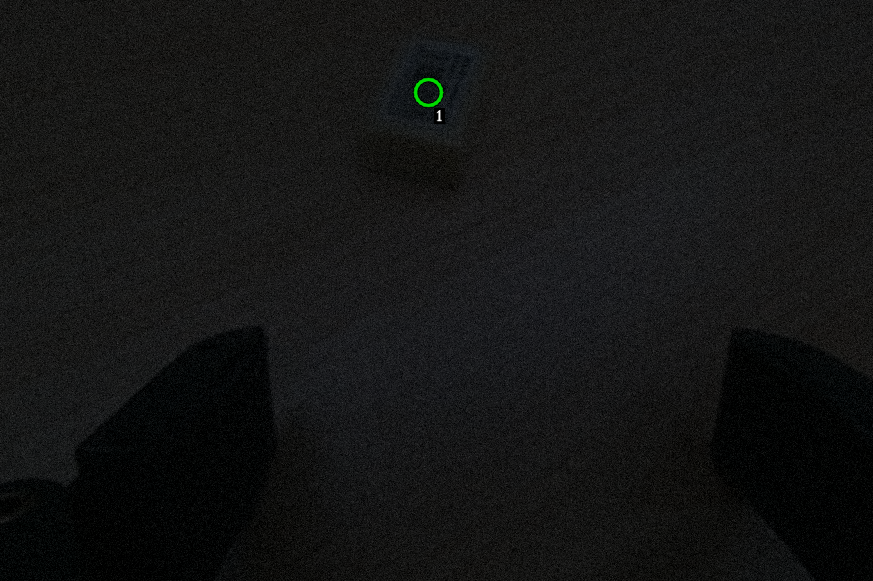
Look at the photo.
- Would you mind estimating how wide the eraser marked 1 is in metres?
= 0.02
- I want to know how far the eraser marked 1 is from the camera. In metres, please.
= 0.13
